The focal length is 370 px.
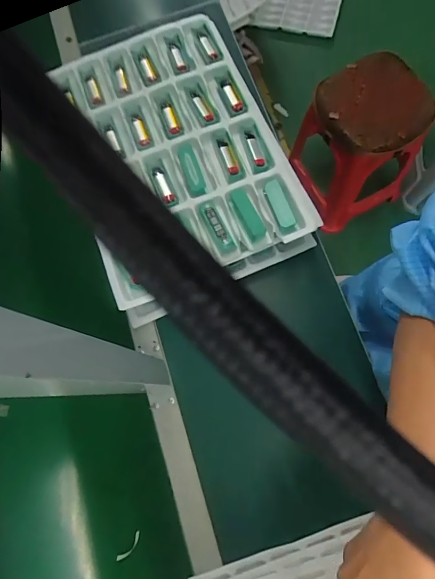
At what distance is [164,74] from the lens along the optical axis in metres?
0.628

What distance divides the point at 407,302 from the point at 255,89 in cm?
48.3

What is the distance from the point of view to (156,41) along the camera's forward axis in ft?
2.112

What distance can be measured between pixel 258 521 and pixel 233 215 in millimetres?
490

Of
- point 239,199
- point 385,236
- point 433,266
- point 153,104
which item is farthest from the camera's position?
point 385,236

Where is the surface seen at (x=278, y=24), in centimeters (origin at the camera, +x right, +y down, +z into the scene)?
(25.1, -108.8, 152.5)

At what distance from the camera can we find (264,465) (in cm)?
62.7

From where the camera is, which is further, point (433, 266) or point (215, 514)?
point (215, 514)

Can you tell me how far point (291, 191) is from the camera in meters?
0.556

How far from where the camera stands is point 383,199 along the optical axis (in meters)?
1.272

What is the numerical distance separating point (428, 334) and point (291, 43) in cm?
154.9

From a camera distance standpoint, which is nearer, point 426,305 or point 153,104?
point 426,305

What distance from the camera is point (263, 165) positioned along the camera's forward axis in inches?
22.49

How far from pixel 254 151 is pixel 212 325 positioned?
0.283m

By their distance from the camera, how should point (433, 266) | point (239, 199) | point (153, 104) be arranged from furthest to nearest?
1. point (153, 104)
2. point (239, 199)
3. point (433, 266)

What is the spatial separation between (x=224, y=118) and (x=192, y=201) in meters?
0.152

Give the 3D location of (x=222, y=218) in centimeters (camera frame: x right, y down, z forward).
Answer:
(0.7, -10.6, 55.4)

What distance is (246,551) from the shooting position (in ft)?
1.899

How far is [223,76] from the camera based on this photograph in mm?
617

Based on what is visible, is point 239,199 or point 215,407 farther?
point 215,407

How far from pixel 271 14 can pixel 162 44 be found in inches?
47.46

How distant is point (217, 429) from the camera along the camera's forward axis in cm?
63.5

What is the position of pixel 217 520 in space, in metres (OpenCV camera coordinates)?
(0.000, 0.375, 0.603)
